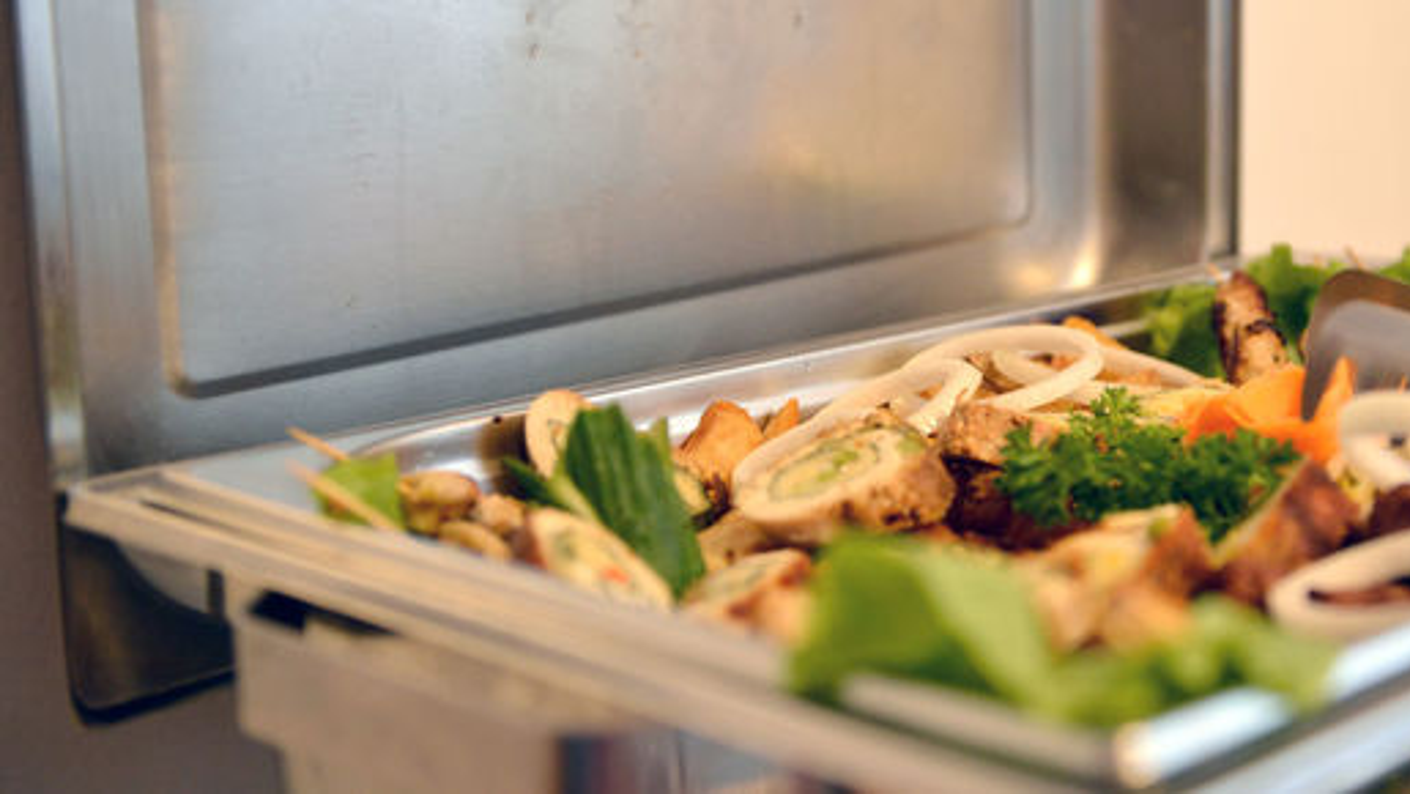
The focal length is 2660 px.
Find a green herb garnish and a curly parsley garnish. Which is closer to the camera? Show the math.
Green herb garnish: at (1011, 644), depth ≈ 56.3 cm
Curly parsley garnish: at (1137, 469), depth ≈ 78.8 cm
Compare the depths: 56.3 < 78.8
Closer: green herb garnish
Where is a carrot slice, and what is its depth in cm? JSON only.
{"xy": [1277, 412], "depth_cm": 86.9}
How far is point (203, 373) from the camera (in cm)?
84.8
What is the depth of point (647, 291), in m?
1.012
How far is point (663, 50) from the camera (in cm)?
100.1
